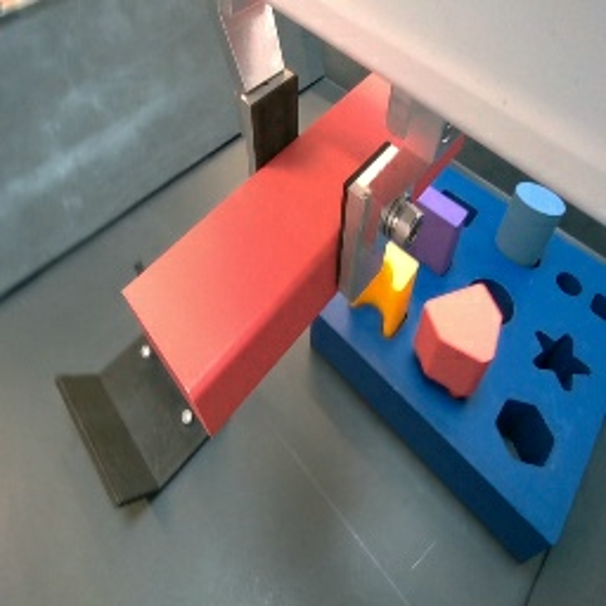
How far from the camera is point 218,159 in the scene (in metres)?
0.540

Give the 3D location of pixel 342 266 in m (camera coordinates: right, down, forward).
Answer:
(0.017, -0.010, 0.138)

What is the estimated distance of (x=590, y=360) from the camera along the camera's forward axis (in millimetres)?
315

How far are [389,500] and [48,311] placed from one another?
39.7 cm

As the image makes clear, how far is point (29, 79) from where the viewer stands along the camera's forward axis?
44.1cm

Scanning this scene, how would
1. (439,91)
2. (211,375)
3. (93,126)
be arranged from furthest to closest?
(93,126) > (211,375) > (439,91)

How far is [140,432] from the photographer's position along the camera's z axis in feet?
1.122

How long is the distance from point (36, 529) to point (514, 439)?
0.419 metres

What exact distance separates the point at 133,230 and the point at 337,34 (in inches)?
17.54

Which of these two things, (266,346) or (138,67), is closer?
(266,346)

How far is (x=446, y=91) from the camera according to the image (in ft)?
0.239

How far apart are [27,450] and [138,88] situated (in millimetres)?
359

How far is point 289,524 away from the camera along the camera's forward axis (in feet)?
1.011

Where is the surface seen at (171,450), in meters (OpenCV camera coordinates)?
(-0.113, 0.101, 0.333)

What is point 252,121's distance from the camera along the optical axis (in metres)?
0.138

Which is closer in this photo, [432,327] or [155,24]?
[432,327]

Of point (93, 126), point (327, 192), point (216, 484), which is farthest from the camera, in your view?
point (93, 126)

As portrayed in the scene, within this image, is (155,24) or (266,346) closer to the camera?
(266,346)

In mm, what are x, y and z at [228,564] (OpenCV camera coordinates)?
(-55, 158, 296)

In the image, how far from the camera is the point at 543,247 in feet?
1.156

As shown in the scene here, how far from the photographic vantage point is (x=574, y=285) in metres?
0.362

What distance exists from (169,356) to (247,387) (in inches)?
1.16

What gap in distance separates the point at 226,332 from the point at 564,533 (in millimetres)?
315
